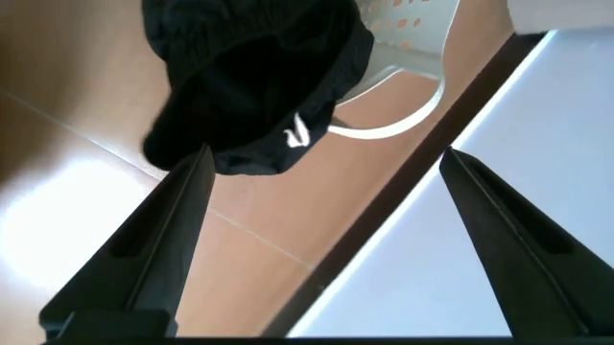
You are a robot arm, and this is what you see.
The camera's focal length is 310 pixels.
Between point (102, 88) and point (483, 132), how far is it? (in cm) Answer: 77.8 cm
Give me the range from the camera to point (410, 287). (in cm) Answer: 60.6 cm
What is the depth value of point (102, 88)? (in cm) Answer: 57.1 cm
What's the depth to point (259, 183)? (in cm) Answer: 71.0 cm
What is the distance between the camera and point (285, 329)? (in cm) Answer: 81.4 cm
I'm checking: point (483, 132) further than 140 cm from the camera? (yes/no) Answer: No
